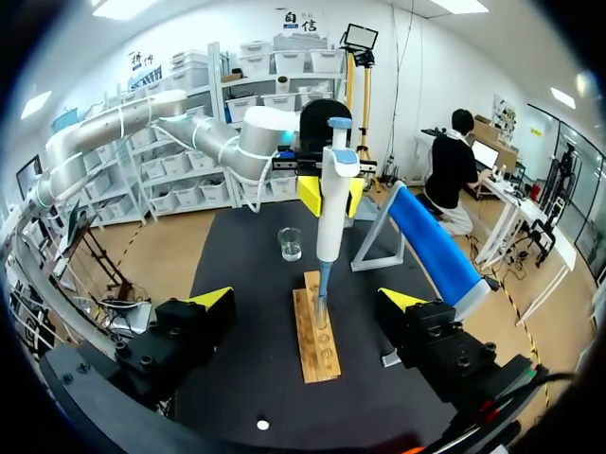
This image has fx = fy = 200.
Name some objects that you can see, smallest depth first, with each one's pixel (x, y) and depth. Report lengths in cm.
1. white storage bin: [184, 77], 120.5 cm
2. white storage bin: [323, 61], 133.3 cm
3. white storage bin: [287, 62], 134.3 cm
4. white storage bin: [256, 65], 135.5 cm
5. white storage bin: [285, 102], 147.2 cm
6. white storage bin: [238, 107], 151.7 cm
7. white storage bin: [306, 97], 151.9 cm
8. white storage bin: [179, 164], 171.6 cm
9. white storage bin: [154, 168], 172.5 cm
10. white storage bin: [199, 161], 173.0 cm
11. white metal shelf: [151, 183], 177.2 cm
12. white storage bin: [163, 200], 183.0 cm
13. white storage bin: [192, 195], 195.7 cm
14. white storage bin: [214, 193], 199.6 cm
15. white storage bin: [287, 184], 207.6 cm

